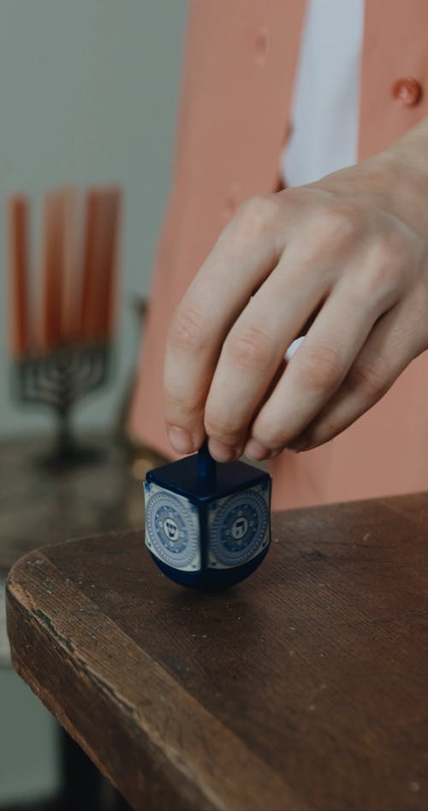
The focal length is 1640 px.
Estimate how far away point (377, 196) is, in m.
0.515
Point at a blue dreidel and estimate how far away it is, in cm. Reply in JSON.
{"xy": [207, 519], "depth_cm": 52.6}
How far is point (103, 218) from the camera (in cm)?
111.8
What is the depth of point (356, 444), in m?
0.682
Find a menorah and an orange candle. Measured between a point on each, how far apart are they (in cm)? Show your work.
Menorah: at (64, 308), depth ~ 108.2 cm
Orange candle: at (19, 274), depth ~ 107.8 cm
Difference in the image plane ~ 3.7 cm
Depth difference = 108.2 - 107.8 = 0.4 cm
Straight-line distance = sqrt(difference in the image plane**2 + depth difference**2) = sqrt(3.7**2 + 0.4**2) = 3.7 cm
